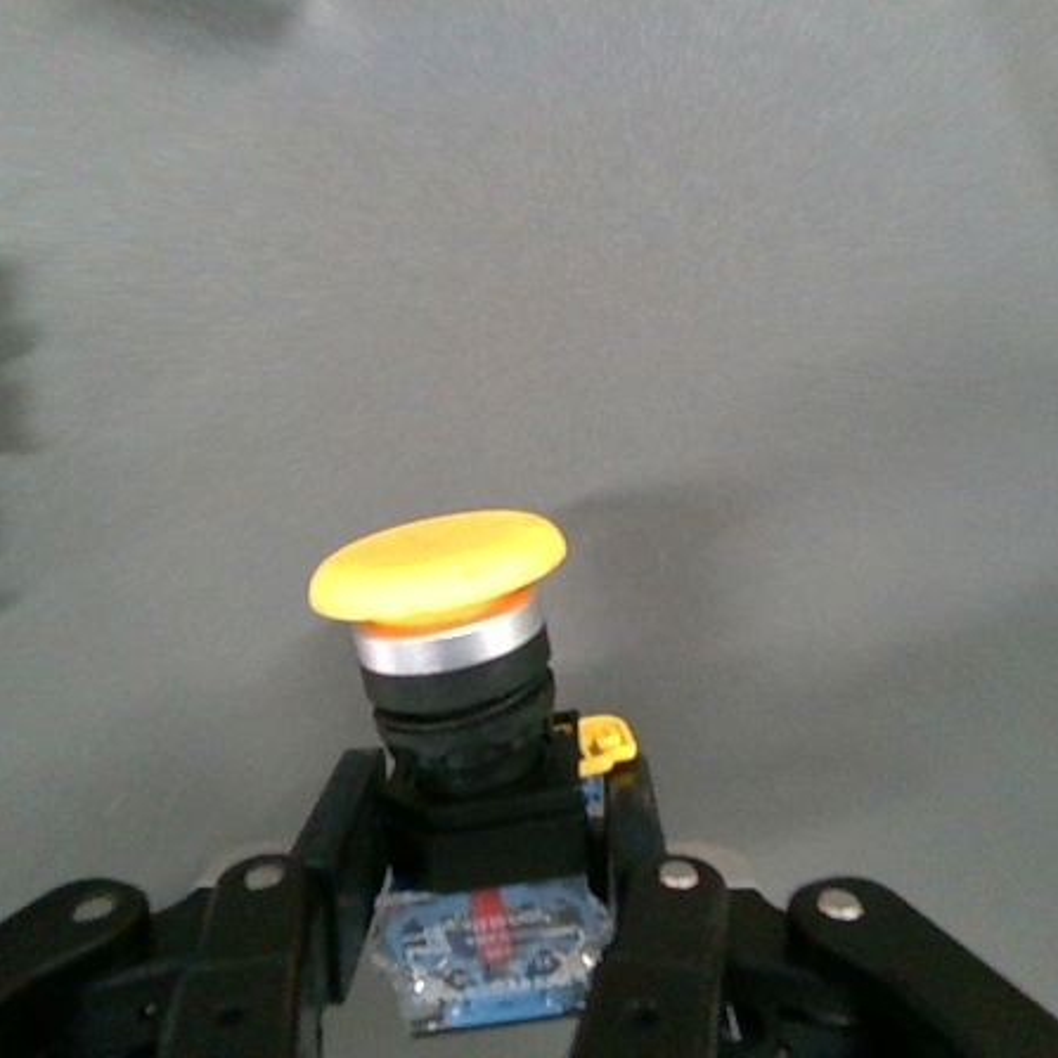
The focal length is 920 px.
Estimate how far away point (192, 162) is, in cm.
18.9
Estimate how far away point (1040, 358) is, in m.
0.193
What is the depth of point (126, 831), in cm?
21.3
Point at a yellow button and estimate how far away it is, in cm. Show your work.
Position in the image: (436, 571)
Endpoints: (311, 592), (563, 550)
Size in pixels = sqrt((563 - 311)^2 + (592 - 550)^2) = 255 px
True size: about 3.8 cm
Distance = focal length * true size / size in pixels = 920 * 3.8 / 255 = 13.7 cm
